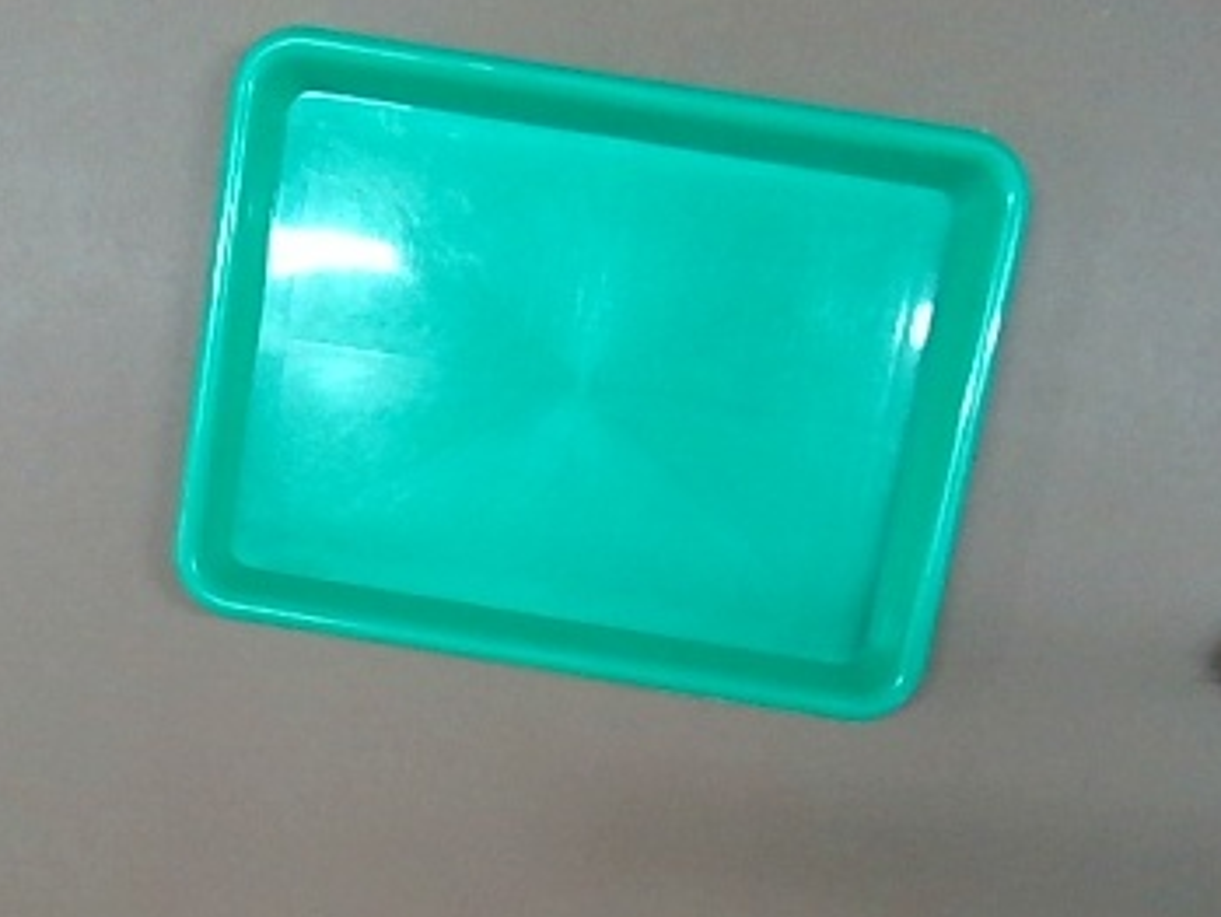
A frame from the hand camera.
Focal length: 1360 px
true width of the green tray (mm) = 336
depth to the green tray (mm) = 602
